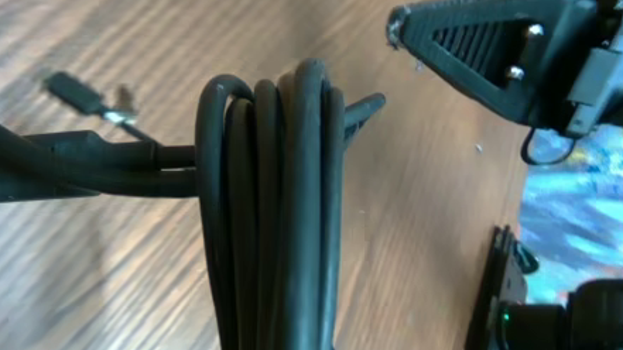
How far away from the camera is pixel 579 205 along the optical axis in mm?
1076

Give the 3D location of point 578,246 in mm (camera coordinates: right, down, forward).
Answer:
(630, 171, 1117)

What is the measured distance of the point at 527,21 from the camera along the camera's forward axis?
0.764ft

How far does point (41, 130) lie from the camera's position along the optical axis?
0.709 feet

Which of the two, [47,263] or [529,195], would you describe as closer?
[47,263]

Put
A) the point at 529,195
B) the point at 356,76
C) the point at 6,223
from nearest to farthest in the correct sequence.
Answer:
the point at 6,223 < the point at 356,76 < the point at 529,195

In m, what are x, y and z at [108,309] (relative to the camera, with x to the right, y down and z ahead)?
(-0.103, 0.068, 0.223)

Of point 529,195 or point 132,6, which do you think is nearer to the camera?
point 132,6

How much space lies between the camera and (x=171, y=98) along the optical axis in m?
0.28

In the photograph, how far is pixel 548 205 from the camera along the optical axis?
1.11 meters

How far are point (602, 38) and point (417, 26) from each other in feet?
0.30

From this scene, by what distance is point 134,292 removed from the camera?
9.28 inches

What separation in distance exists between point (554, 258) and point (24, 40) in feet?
4.01

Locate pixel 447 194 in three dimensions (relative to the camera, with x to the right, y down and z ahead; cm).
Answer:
(15.6, 2.3, 54.5)

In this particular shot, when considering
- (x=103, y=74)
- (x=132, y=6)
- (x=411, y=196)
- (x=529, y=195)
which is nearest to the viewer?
(x=103, y=74)

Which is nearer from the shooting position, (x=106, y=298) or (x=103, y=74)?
(x=106, y=298)

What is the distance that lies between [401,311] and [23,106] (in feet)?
1.14

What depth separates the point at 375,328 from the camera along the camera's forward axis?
393mm

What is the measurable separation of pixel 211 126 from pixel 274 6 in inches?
12.60

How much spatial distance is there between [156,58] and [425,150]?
0.34 m

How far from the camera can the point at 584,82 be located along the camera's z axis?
0.768 feet

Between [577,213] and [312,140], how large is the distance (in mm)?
1189

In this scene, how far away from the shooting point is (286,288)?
2.42 inches
